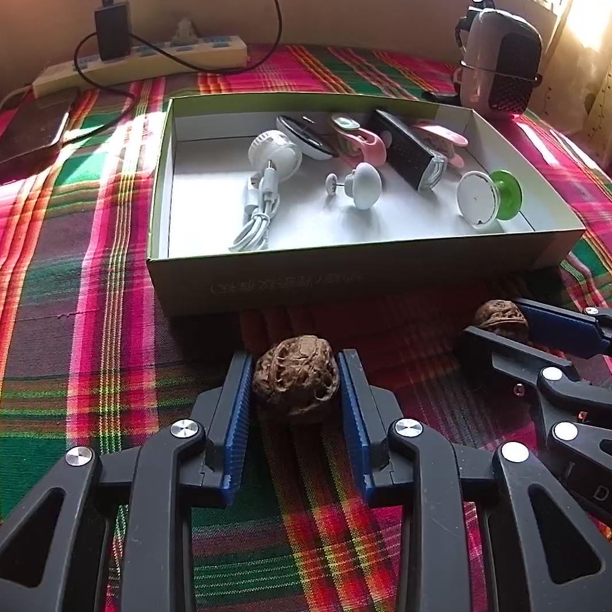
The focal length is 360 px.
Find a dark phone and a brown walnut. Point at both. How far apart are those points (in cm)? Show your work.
Dark phone: at (28, 135), depth: about 21.9 cm
Brown walnut: at (295, 385), depth: about 10.2 cm
Offset across the image: about 26.5 cm
Depth offset = 21.9 - 10.2 = 11.7 cm
Total distance = sqrt(offset across the image^2 + depth offset^2) = sqrt(26.5^2 + 11.7^2) = 29.0 cm
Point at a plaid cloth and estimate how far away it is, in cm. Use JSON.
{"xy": [34, 283], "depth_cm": 14.7}
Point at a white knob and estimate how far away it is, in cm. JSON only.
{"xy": [364, 187], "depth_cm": 18.4}
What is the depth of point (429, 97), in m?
0.355
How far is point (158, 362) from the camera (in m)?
0.130
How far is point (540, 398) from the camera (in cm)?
8.8
